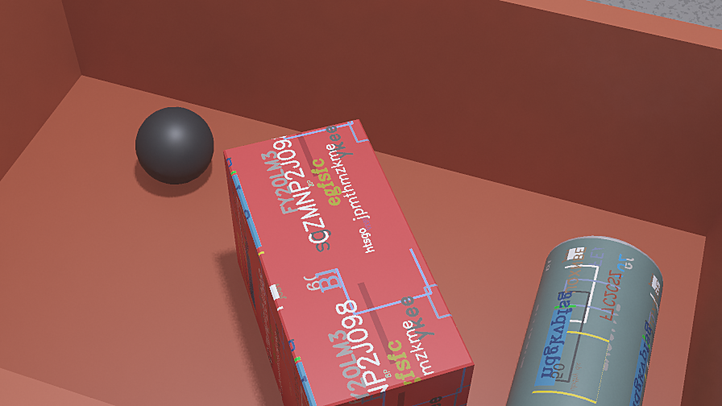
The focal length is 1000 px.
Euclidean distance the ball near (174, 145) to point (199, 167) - 1.9 cm
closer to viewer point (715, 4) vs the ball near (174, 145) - the ball near (174, 145)
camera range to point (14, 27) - 50.0 cm
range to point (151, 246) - 49.8 cm
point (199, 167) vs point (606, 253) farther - point (199, 167)
